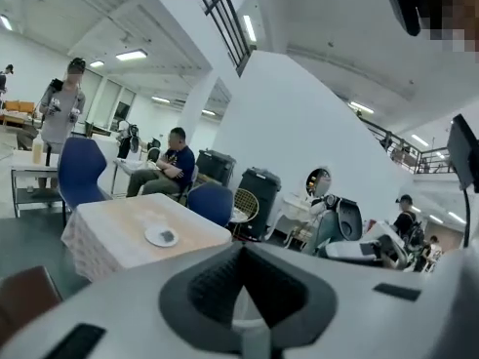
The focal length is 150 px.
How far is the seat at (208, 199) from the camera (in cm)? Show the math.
Physical span ≈ 40.8 cm
Edge pixels: (191, 190), (231, 211)
Span in pixels = √((231 - 191)² + (211 - 190)²) = 45 px
Distance from the camera = focal length × physical span / span in pixels = 150 × 40.8 / 45 = 136.0 cm
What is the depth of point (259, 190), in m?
2.034
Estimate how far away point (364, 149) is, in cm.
231.2
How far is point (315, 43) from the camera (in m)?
3.857
